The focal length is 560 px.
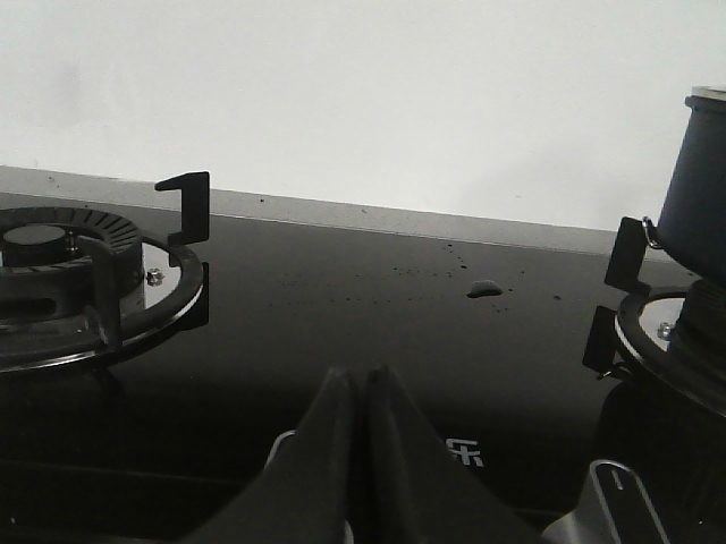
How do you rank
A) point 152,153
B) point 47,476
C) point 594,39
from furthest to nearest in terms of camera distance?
1. point 152,153
2. point 594,39
3. point 47,476

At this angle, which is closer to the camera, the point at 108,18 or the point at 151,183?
the point at 108,18

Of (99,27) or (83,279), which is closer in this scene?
(83,279)

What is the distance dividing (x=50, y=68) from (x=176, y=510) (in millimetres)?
487

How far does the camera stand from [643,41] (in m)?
0.513

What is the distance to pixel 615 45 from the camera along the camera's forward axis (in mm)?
515

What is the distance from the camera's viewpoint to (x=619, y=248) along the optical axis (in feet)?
1.275

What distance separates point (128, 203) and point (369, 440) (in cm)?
46.7

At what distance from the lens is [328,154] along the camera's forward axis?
556mm

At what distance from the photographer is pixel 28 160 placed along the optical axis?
573 mm

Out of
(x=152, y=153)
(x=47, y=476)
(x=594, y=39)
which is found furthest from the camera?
(x=152, y=153)

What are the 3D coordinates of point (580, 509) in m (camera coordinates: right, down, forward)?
(0.072, 0.086, 0.187)

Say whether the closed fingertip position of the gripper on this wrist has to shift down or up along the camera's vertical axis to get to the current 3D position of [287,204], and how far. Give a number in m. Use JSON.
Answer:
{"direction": "up", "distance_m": 0.078}

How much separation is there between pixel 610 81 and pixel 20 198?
541 mm

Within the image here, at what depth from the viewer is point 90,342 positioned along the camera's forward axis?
0.283 metres

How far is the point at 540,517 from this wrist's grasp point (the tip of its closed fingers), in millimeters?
136

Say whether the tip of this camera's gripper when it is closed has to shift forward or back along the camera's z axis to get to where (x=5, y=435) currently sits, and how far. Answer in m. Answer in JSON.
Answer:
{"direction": "forward", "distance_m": 0.112}

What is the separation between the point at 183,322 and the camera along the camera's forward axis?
32.3cm

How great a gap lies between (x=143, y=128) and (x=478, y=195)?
33.9 cm

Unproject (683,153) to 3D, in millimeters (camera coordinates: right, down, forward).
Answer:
(174, -52, 307)

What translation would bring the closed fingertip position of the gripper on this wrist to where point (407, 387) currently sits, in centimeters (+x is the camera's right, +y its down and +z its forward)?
(2.3, 3.7, 17.0)

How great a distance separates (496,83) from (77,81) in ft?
1.307

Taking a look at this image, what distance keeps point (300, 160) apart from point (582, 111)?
0.276 meters

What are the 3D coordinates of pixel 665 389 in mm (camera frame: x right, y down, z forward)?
(163, 76, 305)

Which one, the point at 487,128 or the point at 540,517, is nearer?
the point at 540,517

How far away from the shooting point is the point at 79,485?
0.207 meters

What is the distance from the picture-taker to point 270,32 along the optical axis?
0.512 m
